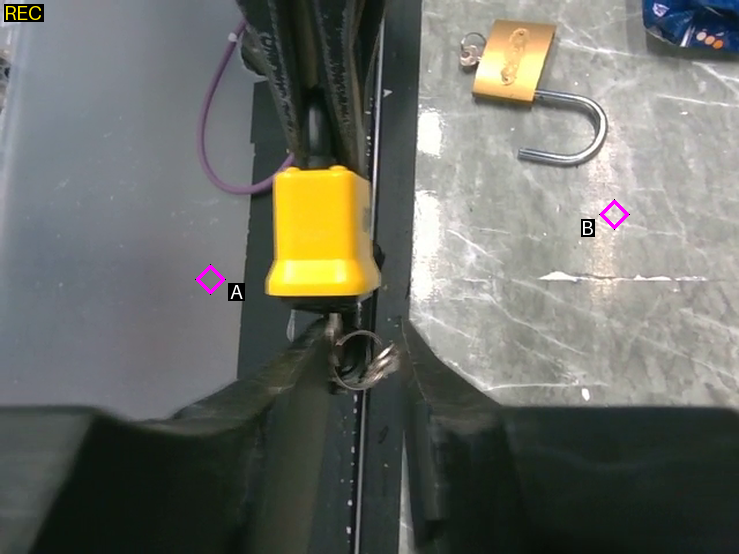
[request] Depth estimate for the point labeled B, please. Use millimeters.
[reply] 338 millimeters.
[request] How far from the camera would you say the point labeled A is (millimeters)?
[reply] 436 millimeters.
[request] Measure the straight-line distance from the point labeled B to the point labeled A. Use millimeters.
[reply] 356 millimeters.
